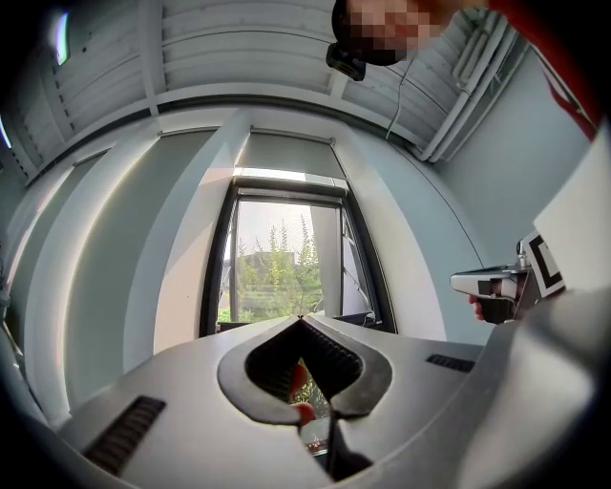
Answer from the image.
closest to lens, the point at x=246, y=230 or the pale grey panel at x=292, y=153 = The point at x=246, y=230.
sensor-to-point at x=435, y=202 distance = 73.8 centimetres.
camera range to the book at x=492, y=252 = Not found.
